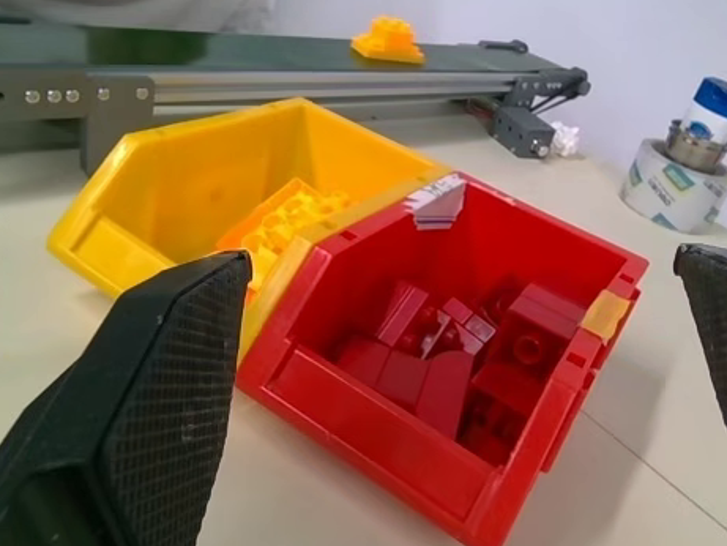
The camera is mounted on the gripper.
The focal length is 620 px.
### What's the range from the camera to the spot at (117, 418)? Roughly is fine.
Looks like 6 centimeters.

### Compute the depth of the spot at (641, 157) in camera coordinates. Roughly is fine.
It's roughly 59 centimeters from the lens.

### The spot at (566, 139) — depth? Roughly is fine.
Close to 66 centimeters.

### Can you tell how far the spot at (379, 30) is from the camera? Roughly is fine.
Estimated at 59 centimeters.

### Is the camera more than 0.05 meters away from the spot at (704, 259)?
yes

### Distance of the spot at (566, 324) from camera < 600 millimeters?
yes

